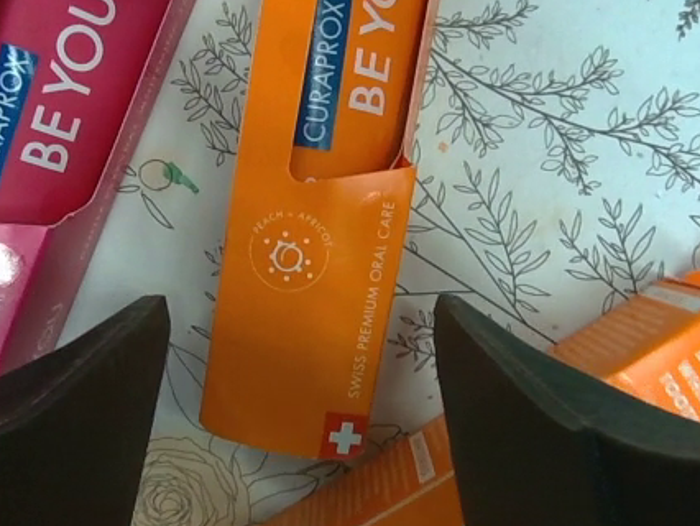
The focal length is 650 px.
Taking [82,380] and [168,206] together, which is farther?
[168,206]

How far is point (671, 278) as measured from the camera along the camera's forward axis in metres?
0.165

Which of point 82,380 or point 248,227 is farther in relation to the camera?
point 248,227

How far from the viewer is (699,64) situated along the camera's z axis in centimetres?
15.9

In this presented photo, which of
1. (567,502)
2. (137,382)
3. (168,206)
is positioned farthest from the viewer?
(168,206)

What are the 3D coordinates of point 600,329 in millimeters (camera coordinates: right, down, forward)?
(60, 16, 161)

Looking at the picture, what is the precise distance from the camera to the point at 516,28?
15.6 cm

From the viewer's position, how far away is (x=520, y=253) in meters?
0.165

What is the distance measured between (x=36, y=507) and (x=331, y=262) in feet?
0.232

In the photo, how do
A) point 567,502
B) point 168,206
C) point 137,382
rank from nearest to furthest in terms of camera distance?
point 567,502 → point 137,382 → point 168,206

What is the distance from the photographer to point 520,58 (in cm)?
15.7

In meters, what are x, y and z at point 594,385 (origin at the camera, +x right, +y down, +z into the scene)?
(0.035, 0.018, 0.096)

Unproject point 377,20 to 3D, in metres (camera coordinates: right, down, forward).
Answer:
(0.005, -0.049, 0.130)

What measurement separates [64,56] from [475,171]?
0.324 ft

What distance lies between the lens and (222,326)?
134 millimetres

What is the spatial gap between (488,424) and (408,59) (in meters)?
0.074

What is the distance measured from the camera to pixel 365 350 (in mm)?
137

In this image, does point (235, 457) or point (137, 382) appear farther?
point (235, 457)

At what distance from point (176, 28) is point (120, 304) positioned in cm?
7.1

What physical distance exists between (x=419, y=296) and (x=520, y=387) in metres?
0.072

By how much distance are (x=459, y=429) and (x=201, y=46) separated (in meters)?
0.106

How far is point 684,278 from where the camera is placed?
0.532 feet

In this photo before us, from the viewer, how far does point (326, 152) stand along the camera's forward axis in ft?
0.429
